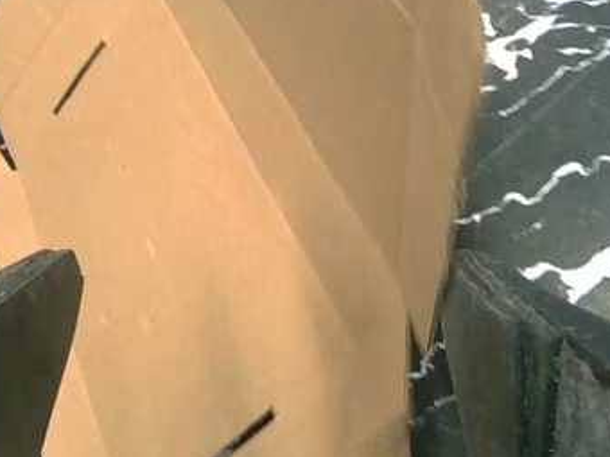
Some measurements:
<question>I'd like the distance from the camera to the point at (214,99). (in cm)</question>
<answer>28.6cm</answer>
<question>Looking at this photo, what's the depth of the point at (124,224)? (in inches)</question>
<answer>12.2in</answer>
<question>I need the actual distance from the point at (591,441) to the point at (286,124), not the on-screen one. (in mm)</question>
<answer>179mm</answer>
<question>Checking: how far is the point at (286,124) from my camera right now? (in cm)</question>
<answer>24.8cm</answer>
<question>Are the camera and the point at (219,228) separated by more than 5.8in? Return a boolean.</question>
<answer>True</answer>
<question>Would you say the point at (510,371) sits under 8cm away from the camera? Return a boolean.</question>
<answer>False</answer>
